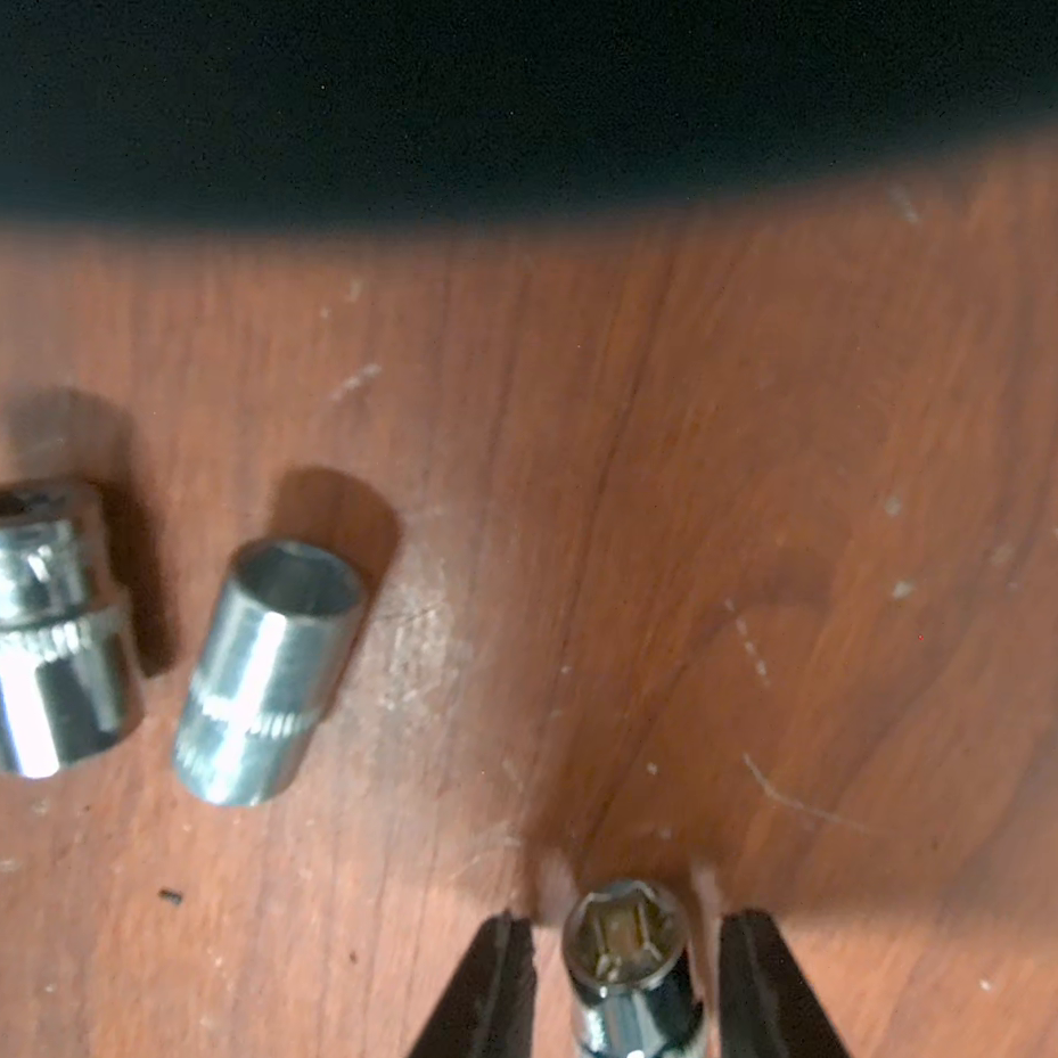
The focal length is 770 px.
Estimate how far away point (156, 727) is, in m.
0.095
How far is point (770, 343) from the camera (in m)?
0.077
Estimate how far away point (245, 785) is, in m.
0.081
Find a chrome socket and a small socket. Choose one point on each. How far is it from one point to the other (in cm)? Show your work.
Chrome socket: pixel (42, 648), depth ≈ 7.6 cm
Small socket: pixel (626, 938), depth ≈ 9.2 cm
Gap in the image plane ≈ 6.7 cm
Depth gap = 9.2 - 7.6 = 1.6 cm
Total distance = √(gap in the image plane² + depth gap²) = √(6.7² + 1.6²) = 6.9 cm
